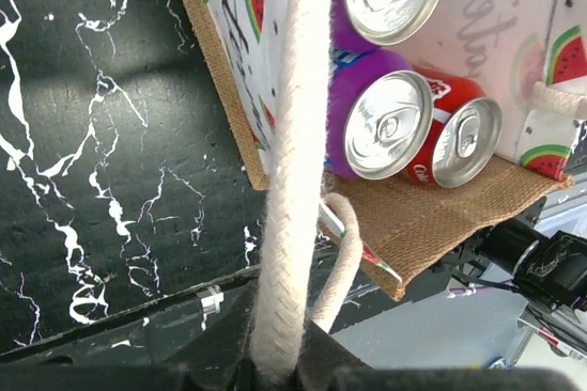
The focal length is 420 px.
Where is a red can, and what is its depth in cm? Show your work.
Position in the image: (462, 138)
Edges: (449, 187), (461, 77)
Apparent span = √((461 − 449)² + (187 − 77)²) = 111 px
True span ≈ 6.2 cm
Depth = focal length × true span / apparent span = 420 × 6.2 / 111 = 23.5 cm
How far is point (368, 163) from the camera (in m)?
0.208
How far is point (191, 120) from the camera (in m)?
0.274
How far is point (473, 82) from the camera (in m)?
0.235
